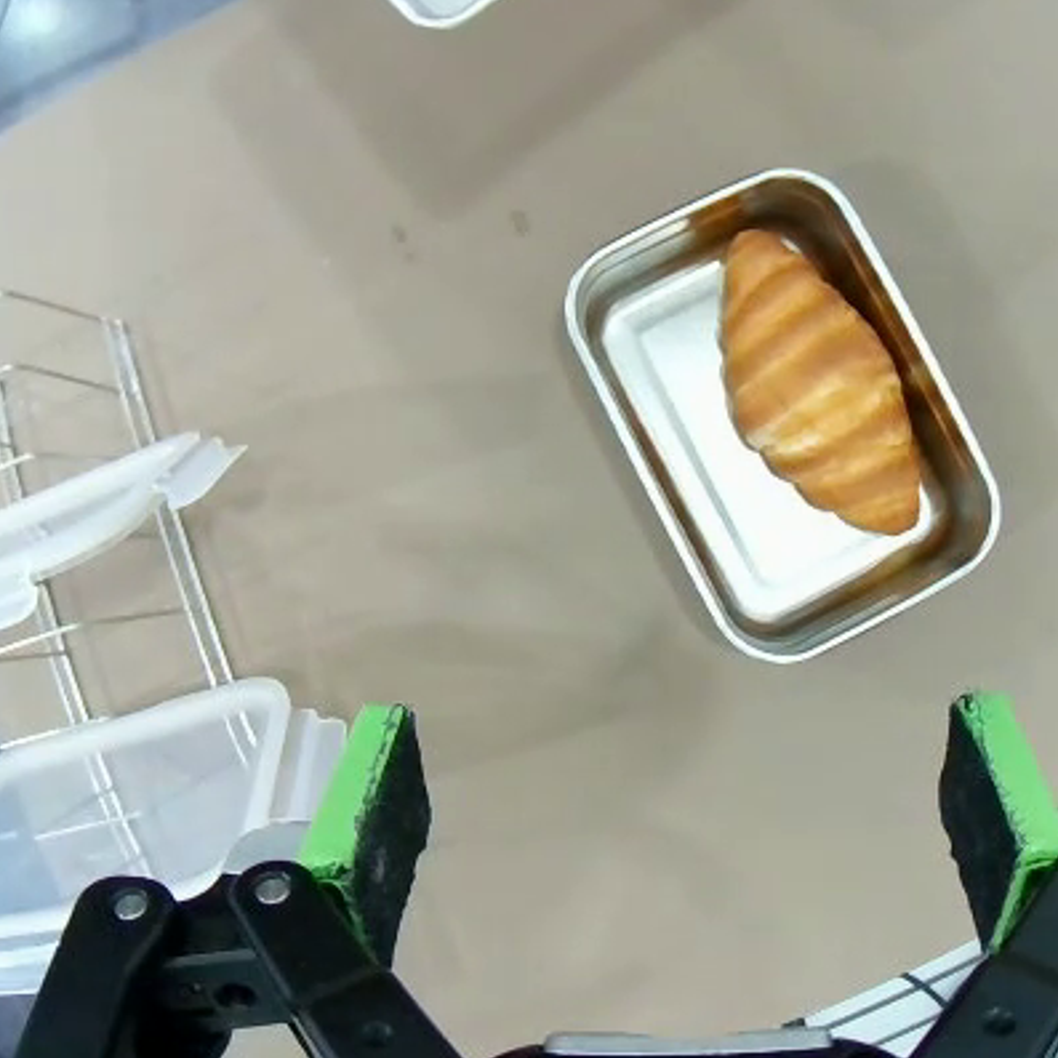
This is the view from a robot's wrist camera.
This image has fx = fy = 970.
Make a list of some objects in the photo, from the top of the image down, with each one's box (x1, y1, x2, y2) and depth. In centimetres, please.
1. rectangular metal tray: [565, 171, 999, 664], 42.6 cm
2. croissant: [722, 229, 922, 536], 38.8 cm

